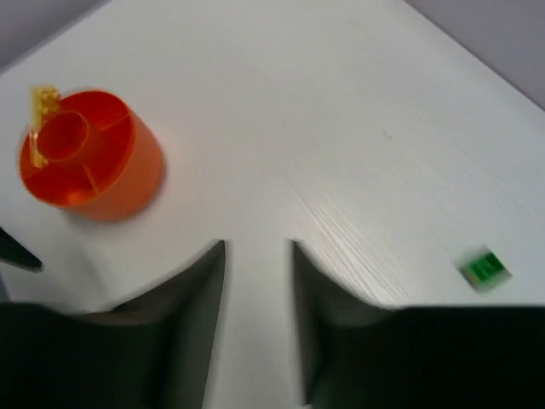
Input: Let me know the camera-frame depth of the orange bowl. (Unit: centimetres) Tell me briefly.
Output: Depth: 38 cm.
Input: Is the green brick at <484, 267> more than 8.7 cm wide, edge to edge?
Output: no
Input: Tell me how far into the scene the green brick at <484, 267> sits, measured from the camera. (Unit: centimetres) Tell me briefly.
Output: 37 cm.
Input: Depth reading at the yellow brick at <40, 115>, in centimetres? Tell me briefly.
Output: Somewhere near 38 cm.
